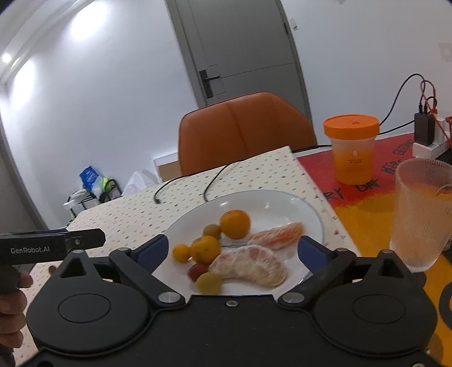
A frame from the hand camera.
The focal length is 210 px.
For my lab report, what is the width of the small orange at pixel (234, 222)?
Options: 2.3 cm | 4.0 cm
4.0 cm
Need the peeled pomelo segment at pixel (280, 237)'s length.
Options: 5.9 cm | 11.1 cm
5.9 cm
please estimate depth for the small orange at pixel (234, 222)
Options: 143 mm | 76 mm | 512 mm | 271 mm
271 mm
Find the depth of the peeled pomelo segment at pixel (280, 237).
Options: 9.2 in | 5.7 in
9.2 in
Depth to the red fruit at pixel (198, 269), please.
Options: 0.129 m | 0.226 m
0.226 m
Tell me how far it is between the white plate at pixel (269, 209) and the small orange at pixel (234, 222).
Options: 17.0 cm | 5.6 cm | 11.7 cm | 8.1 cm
5.6 cm
